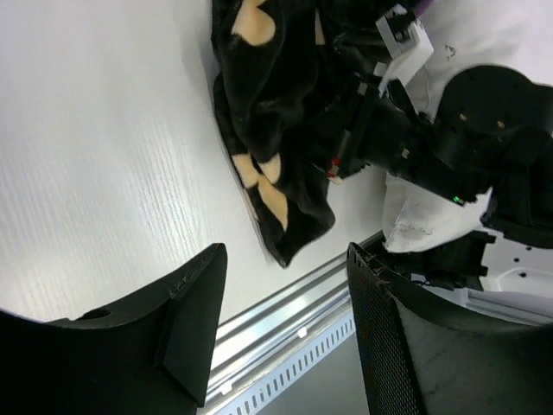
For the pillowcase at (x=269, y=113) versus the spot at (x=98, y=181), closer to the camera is the spot at (x=98, y=181).
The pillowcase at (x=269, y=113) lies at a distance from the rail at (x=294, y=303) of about 24 centimetres.
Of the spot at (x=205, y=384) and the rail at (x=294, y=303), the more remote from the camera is the rail at (x=294, y=303).
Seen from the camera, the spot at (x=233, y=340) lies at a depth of 38 centimetres.
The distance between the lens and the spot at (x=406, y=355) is 7 centimetres.
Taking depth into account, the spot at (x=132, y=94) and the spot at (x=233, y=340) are 27 centimetres apart.
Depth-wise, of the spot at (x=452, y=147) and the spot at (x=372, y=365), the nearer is the spot at (x=372, y=365).
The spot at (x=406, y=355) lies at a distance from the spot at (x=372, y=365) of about 3 centimetres.
